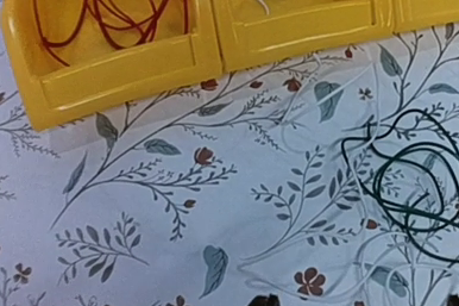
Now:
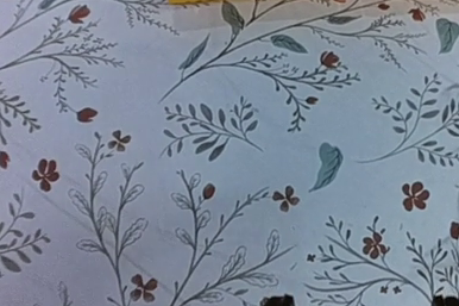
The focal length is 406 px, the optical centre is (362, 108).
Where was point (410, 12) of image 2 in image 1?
[285, 84]
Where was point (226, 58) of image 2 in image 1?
[104, 175]
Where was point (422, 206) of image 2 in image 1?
[319, 292]
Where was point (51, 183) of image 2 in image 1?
out of view
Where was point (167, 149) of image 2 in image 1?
[63, 276]
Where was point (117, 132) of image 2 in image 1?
[19, 265]
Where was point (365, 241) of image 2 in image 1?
out of view
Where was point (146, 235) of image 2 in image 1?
out of view
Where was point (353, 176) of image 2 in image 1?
[241, 275]
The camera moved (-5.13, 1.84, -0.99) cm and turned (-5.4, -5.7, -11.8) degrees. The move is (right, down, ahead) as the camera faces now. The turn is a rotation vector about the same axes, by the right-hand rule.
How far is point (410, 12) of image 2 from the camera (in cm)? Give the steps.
In image 1: (285, 84)
Lens distortion: small
Corrected for the turn = (285, 84) rotated by (5.4, 5.7, 11.8) degrees = (336, 35)
Parallax in x = 336 - 410 = -74 px
Pixels from centre = 336 - 362 = -26 px
Depth = (focal length · move right - pixels from centre · move ahead) / parallax = (406 · (-5.13) - (-26) · (-0.99)) / (-74) = (-2082.78 - 25.74) / (-74) = -2108.52 / (-74) = 28.5 cm
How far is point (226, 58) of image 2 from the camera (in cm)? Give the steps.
In image 1: (104, 175)
Lens distortion: too large to triangulate
Depth ≈ 22.3 cm
